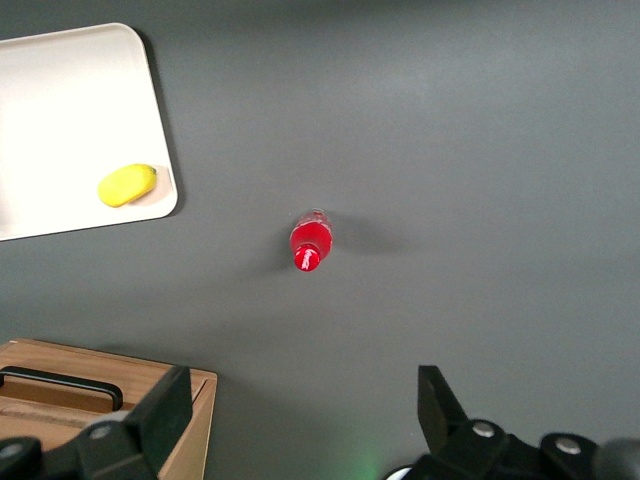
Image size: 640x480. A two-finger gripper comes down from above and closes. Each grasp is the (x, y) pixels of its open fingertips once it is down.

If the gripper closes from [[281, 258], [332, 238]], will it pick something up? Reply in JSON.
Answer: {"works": true}

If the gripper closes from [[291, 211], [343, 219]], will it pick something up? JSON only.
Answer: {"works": false, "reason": "misses"}

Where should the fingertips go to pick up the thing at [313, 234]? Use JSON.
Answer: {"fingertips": [[278, 261], [335, 236]]}

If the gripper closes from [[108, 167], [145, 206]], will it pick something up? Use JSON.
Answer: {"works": true}

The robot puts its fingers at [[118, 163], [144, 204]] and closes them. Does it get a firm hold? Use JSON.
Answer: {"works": true}

